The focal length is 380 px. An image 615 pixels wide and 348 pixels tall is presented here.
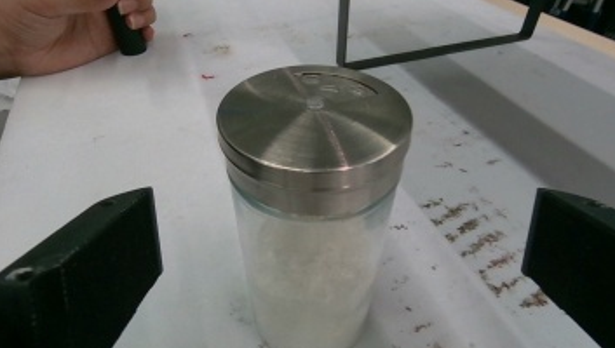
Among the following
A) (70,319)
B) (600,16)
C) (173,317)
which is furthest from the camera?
(600,16)

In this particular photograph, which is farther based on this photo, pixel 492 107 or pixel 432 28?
pixel 432 28

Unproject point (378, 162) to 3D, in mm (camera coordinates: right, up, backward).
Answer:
(15, 2, -82)

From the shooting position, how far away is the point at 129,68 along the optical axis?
330mm

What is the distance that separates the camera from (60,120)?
10.62 inches

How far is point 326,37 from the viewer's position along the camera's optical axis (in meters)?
0.382

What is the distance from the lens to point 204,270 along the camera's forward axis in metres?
0.177

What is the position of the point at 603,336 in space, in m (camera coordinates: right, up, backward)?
(0.059, -0.033, -0.075)

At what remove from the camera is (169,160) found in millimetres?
237

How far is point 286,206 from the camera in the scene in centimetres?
8.5

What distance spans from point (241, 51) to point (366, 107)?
0.288m

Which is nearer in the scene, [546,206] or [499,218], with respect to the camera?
[546,206]

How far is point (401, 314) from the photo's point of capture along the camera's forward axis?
0.161m

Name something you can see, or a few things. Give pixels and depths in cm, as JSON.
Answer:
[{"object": "steel lid", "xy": [312, 119], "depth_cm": 9.2}]

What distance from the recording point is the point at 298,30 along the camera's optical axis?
39.5 centimetres

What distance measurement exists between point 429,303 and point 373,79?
107mm

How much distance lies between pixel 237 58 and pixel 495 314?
11.30 inches

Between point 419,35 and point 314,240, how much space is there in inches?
13.81
